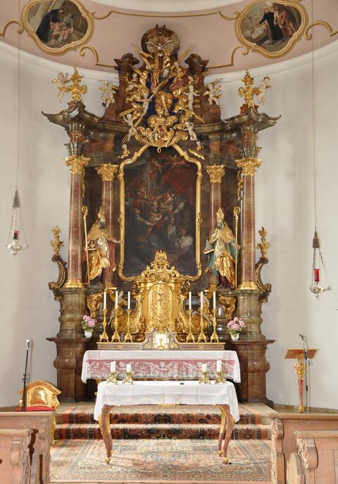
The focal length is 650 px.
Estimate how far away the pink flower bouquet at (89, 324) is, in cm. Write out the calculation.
Endpoints: (86, 315), (86, 330)
True size ≈ 30.4 cm
Size in pixels = 330 - 315 = 15 px
Distance from the camera = focal length · true size / size in pixels = 650 · 30.4 / 15 = 1317.3 cm
